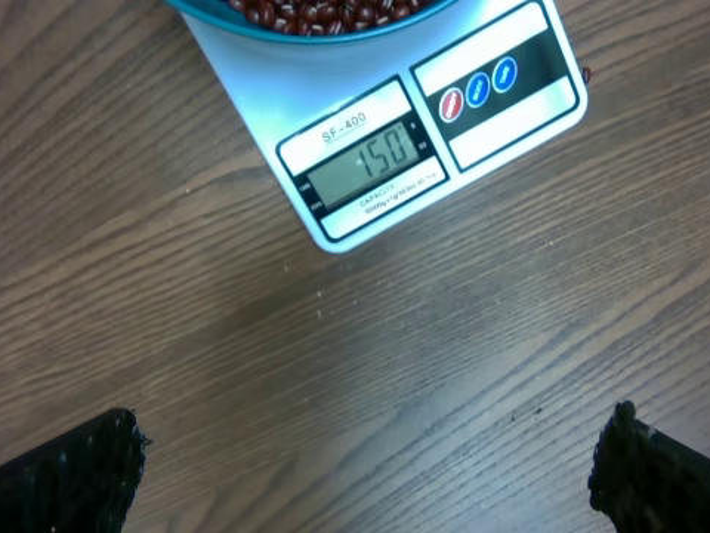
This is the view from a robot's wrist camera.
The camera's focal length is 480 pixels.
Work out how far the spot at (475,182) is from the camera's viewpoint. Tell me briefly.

Roughly 25.3 centimeters from the viewpoint.

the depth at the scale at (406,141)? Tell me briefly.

23.3 centimeters, roughly.

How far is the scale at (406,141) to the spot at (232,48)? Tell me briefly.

Best guess: 9.0 centimeters.

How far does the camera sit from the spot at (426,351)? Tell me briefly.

Looks like 26.9 centimeters.

